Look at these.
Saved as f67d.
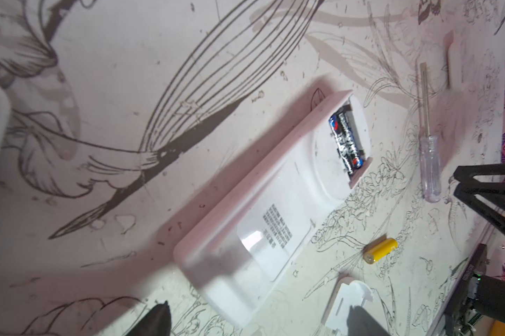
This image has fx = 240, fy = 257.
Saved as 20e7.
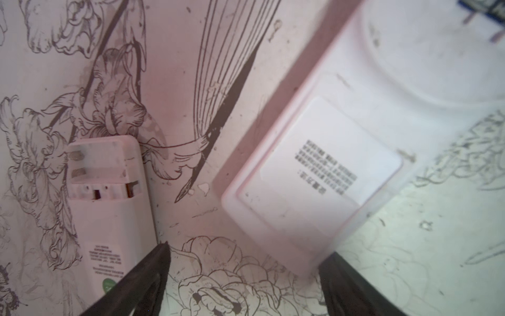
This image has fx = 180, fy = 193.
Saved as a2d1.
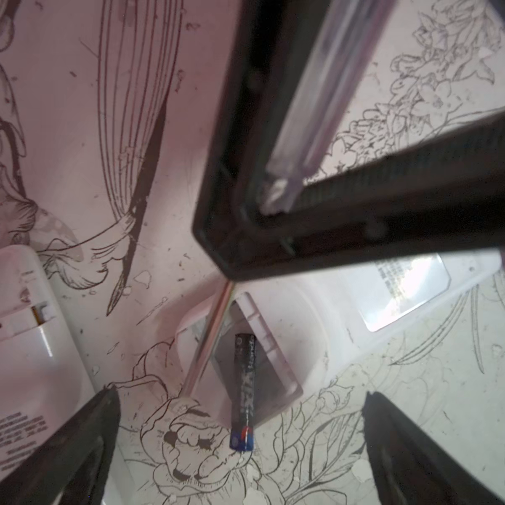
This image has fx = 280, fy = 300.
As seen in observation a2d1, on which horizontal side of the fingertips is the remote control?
right
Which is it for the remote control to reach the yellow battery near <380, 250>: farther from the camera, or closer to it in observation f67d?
farther
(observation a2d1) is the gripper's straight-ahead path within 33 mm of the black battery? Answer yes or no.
yes
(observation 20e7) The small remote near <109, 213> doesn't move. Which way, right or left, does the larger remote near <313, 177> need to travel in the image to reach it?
left
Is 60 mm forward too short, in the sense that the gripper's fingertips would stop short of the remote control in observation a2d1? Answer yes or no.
no
